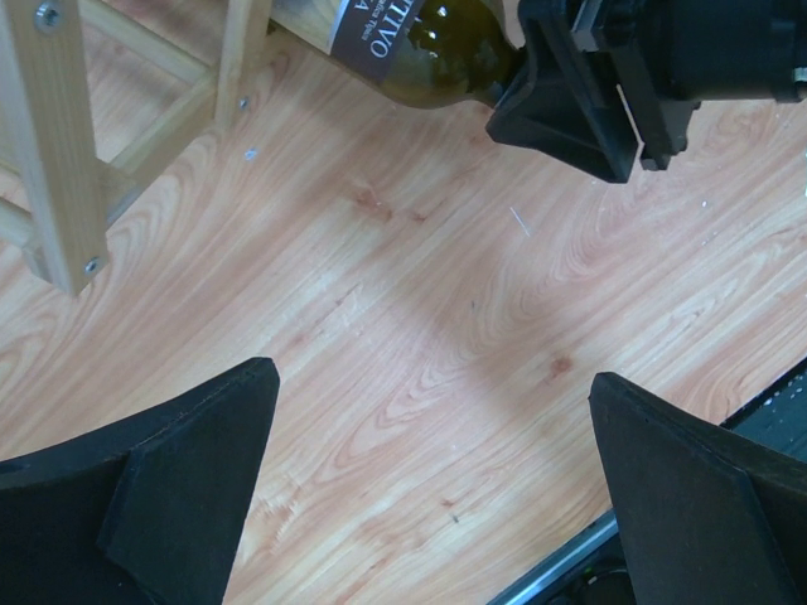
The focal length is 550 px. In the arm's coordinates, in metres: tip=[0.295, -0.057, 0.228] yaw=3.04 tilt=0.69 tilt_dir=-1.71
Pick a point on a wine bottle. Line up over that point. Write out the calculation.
Wine bottle: pixel (426, 47)
Where the gripper would land: (427, 278)
Offset right in the image ≈ -0.001 m
Offset up in the image ≈ 0.111 m
Image right, in the arm's axes = (cos(yaw), sin(yaw)) = (cos(3.04), sin(3.04)) = (-0.995, 0.101)
Image up, in the arm's axes = (-sin(yaw), cos(yaw)) = (-0.101, -0.995)
Move = offset right × image right + offset up × image up = -0.001 × (-0.995, 0.101) + 0.111 × (-0.101, -0.995) = (-0.010, -0.111) m
Target = tip + move = (0.295, -0.057) + (-0.010, -0.111) = (0.285, -0.168) m
Length of the move = √((-0.010)² + (-0.111)²) = 0.111 m
Lined up to begin with (within 0.02 m)? 0.111 ≥ 0.02, so no
